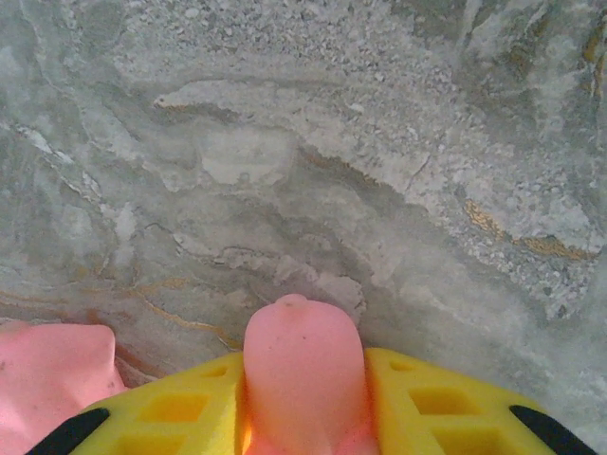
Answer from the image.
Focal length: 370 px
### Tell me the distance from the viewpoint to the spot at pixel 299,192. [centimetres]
10

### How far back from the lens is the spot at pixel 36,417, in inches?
3

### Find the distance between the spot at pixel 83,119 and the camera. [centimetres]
10

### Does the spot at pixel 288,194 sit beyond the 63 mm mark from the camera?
yes

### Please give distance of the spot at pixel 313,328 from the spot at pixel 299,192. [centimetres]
3

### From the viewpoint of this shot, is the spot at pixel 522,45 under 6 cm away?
no

